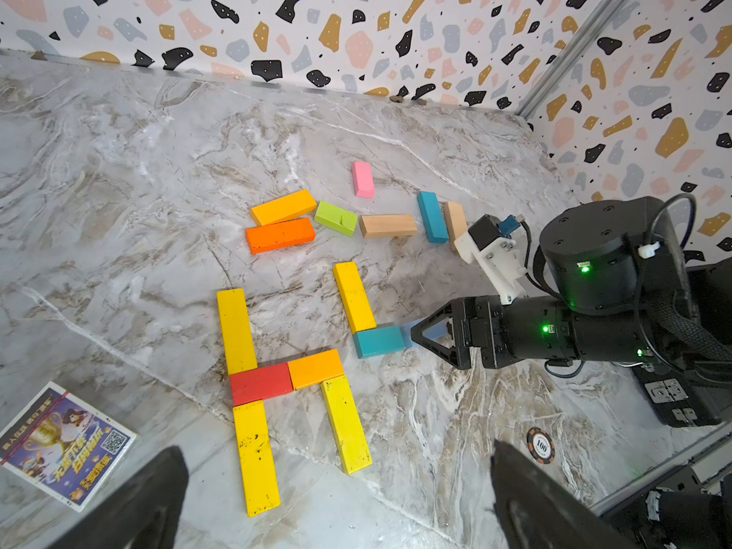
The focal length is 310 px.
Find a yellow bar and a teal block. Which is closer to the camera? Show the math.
Yellow bar: at (249, 414), depth ≈ 30.5 cm
Teal block: at (432, 216), depth ≈ 50.8 cm
Depths: 30.5 < 50.8
Closer: yellow bar
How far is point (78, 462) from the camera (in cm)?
25.1
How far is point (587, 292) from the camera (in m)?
0.223
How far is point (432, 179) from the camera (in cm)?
57.3
